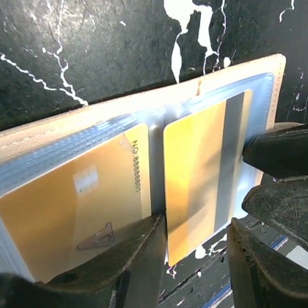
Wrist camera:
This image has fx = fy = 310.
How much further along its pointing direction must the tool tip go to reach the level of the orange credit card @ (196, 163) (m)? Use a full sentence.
The orange credit card @ (196, 163) lies ahead of the gripper tips, along the gripper axis, by 0.014 m.

